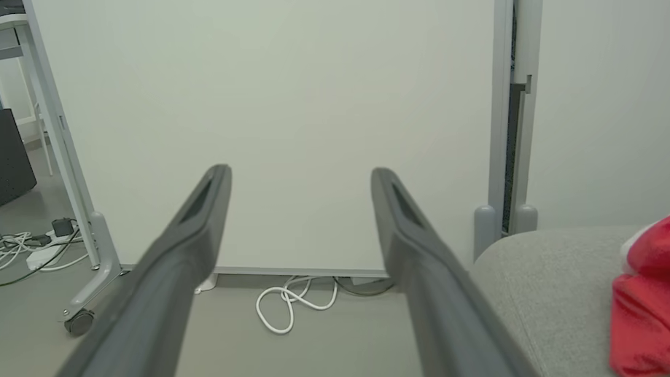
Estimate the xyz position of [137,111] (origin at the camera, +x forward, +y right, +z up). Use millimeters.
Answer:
(769, -456, 177)

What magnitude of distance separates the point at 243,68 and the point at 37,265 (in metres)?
1.038

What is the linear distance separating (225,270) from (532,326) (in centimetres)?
73.9

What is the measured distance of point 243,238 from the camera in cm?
87.6

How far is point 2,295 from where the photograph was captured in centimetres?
98.4

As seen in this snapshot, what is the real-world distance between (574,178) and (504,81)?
239 millimetres

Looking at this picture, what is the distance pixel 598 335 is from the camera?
31.0 centimetres

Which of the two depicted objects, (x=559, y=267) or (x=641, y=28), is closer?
(x=559, y=267)

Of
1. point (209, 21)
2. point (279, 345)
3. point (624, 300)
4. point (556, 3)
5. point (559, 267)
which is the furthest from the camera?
point (279, 345)

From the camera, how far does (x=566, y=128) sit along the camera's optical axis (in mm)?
681

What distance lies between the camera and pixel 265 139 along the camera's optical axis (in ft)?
2.496

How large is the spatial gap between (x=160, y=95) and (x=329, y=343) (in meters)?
0.652

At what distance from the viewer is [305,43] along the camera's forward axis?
0.667m

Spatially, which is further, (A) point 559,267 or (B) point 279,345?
(B) point 279,345

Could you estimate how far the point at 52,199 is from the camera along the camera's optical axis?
5.740ft

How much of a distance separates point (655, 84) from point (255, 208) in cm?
80.9

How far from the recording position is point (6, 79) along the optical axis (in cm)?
226.6

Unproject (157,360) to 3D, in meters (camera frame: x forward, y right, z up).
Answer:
(0.061, -0.031, -0.030)

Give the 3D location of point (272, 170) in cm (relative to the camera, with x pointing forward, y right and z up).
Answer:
(79.0, -14.3, 3.9)

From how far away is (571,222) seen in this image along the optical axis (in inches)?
29.84

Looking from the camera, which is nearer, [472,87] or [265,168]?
[472,87]

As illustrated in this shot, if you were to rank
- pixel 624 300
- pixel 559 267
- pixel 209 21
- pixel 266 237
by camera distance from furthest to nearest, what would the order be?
pixel 266 237 > pixel 209 21 > pixel 559 267 > pixel 624 300

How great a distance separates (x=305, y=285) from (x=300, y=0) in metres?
0.680
